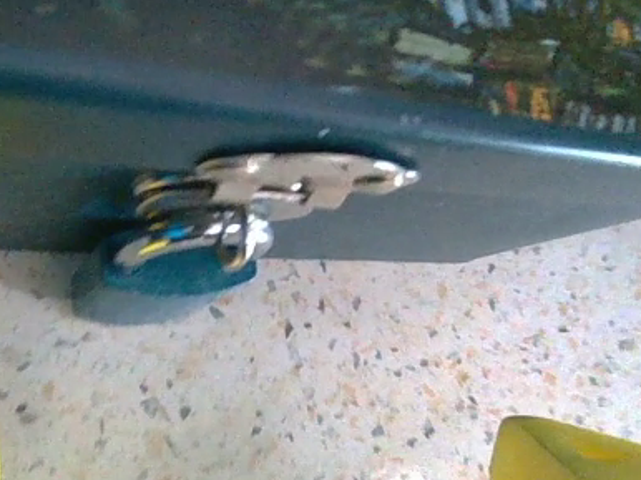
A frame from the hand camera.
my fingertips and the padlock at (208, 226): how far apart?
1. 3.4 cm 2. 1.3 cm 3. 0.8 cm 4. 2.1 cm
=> 1.
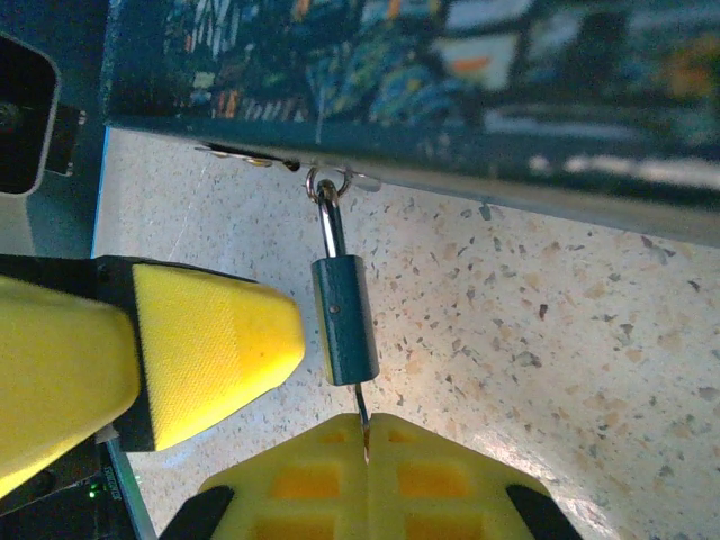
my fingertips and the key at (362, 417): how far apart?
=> 0.8 cm
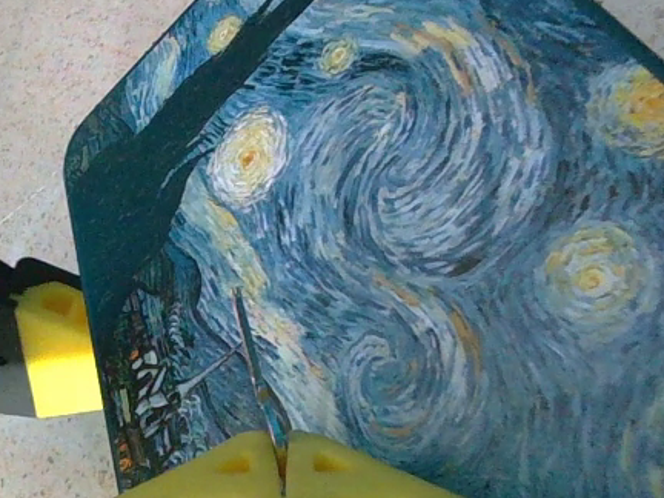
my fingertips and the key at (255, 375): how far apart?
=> 2.6 cm
